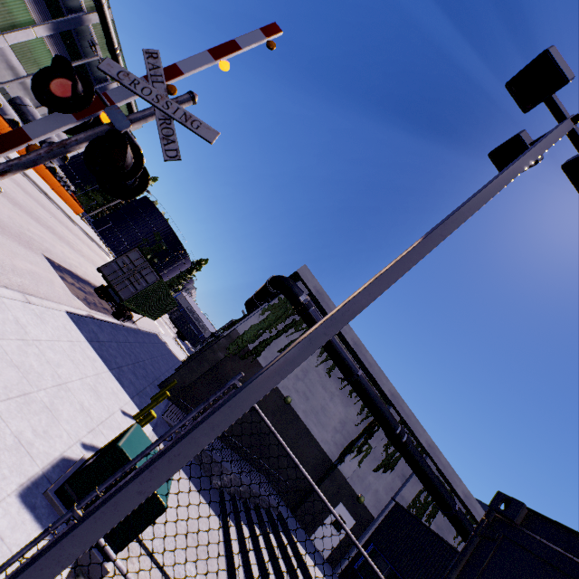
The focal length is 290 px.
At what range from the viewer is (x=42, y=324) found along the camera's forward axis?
772 centimetres

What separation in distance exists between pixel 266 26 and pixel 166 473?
24.1 feet

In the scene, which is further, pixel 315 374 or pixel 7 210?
pixel 315 374

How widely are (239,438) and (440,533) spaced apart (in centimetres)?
1427

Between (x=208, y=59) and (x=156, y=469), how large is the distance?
20.3 feet

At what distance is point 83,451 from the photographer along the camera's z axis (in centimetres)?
565

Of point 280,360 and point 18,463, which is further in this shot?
point 18,463

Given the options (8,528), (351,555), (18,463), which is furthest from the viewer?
(351,555)

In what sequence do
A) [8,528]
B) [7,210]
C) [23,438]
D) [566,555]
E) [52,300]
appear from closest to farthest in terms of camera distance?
[566,555] < [8,528] < [23,438] < [52,300] < [7,210]

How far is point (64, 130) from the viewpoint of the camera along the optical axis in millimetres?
4461

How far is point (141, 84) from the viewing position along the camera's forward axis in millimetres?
4523

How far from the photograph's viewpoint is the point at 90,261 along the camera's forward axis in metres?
24.7

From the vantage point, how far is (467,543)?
2291 mm

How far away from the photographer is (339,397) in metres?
18.2

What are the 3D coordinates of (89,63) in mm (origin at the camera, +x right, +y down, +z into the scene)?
(-22626, -25486, 32688)

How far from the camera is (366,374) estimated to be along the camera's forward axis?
18656mm

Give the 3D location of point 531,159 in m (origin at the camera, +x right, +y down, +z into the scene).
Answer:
(3.65, -1.96, 4.37)

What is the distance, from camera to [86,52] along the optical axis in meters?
31.5

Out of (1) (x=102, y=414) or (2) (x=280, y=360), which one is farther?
(1) (x=102, y=414)

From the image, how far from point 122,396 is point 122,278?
8.04 meters

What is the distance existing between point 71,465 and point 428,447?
1942cm

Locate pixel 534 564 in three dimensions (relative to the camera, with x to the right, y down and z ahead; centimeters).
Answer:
(168, 189, 198)

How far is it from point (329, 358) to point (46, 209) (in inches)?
944
